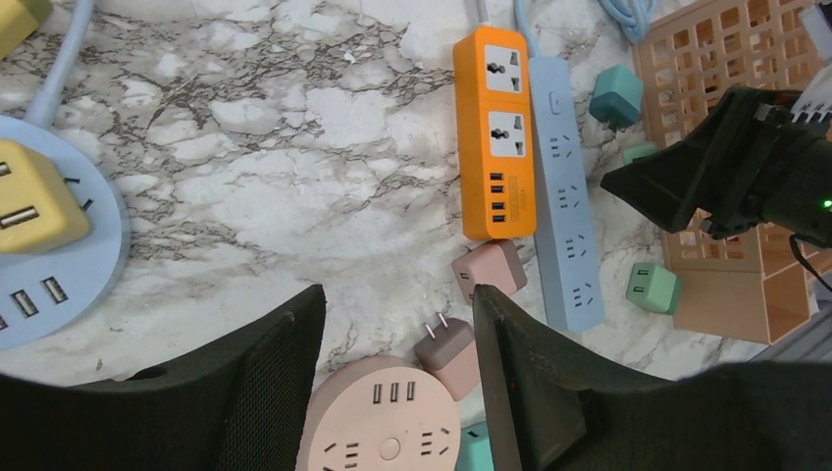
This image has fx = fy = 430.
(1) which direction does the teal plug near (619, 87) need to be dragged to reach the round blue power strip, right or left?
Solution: left
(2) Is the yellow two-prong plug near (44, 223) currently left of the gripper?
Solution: yes
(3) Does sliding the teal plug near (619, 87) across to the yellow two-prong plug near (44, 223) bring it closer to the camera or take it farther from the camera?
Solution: closer
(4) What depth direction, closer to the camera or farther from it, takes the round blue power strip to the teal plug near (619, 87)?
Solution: farther
